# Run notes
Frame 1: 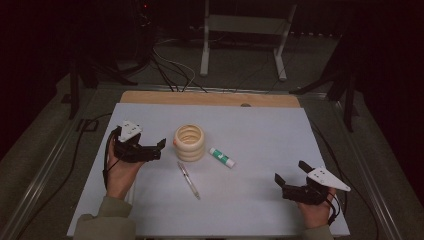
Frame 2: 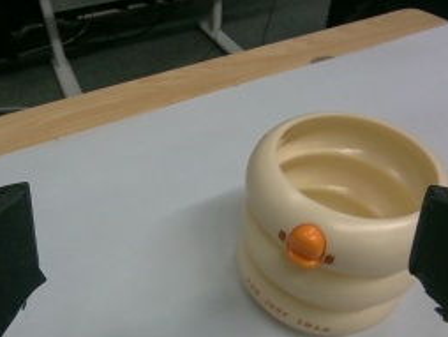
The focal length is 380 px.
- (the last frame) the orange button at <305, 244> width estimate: 0.7 inches
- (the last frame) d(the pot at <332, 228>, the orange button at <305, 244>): 0.5 inches
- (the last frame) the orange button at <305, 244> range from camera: 6.6 inches
